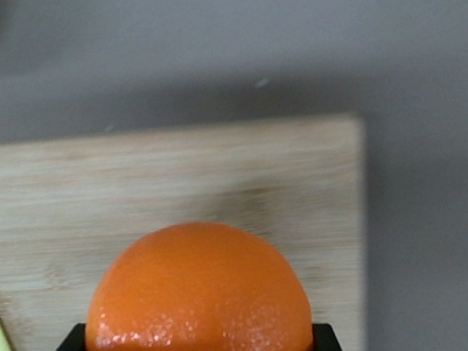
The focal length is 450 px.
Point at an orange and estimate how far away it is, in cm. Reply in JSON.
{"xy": [200, 336], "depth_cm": 12.2}
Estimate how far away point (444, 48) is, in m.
0.231
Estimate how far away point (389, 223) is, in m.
0.262
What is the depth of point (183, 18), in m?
0.232
